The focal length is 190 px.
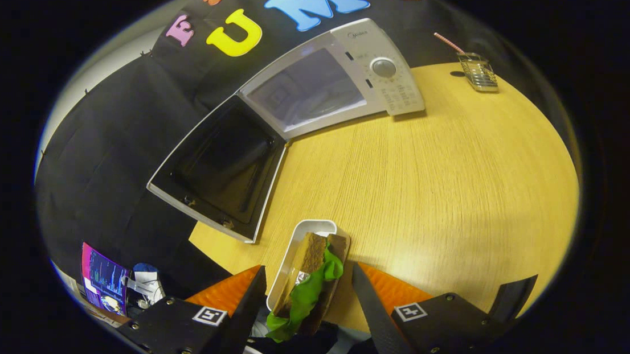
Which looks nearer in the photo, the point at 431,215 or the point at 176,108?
the point at 431,215

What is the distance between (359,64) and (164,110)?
1123 millimetres

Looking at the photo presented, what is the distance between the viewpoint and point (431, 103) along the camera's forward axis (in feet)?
1.13

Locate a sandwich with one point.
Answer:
(311, 279)

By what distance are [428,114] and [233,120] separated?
433mm

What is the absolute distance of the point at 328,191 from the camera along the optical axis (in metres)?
0.35

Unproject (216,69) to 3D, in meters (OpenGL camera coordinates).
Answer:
(-0.516, 0.692, -0.739)

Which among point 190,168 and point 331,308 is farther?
point 190,168

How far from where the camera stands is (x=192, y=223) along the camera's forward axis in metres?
0.89

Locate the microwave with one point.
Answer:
(337,77)

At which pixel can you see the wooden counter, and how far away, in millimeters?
(451,182), 215 millimeters

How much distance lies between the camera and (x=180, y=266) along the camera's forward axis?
0.77 metres

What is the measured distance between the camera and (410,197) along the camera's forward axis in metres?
0.24

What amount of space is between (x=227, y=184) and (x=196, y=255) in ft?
2.98

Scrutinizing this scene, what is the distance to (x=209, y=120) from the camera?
0.32 metres

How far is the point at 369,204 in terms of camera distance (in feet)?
0.91

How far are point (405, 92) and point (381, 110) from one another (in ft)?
0.29

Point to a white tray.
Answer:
[294, 250]

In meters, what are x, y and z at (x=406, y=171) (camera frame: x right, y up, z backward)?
(0.149, 0.013, -0.280)

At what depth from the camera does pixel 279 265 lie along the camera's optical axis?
0.29m

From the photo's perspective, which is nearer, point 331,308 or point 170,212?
point 331,308
